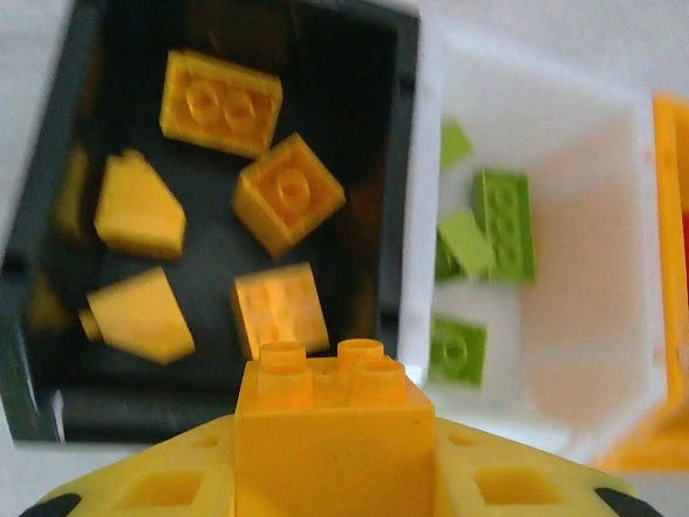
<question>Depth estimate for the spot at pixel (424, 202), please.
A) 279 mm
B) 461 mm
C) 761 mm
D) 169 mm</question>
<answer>D</answer>
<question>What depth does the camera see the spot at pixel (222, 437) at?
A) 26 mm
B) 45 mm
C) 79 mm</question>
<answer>C</answer>
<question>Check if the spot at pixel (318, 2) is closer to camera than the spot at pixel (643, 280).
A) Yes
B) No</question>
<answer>A</answer>
